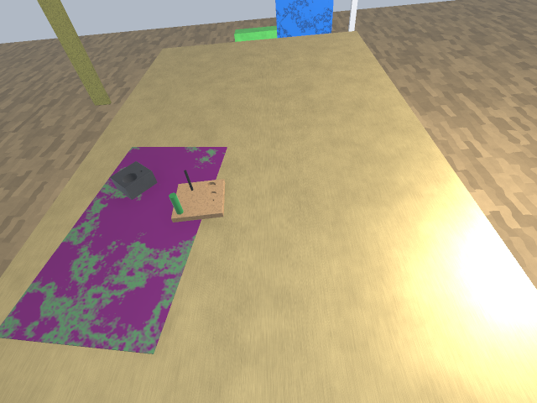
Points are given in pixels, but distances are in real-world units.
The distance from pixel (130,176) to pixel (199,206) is 19.7 cm.
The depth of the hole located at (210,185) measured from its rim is 0.8 cm.
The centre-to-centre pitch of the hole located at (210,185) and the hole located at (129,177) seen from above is 18.2 cm.
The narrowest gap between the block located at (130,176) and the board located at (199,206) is 6.4 cm.
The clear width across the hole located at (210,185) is 2.1 cm.
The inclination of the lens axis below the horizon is 46 degrees.
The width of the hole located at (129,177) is 3.3 cm.
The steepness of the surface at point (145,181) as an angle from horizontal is 89 degrees.
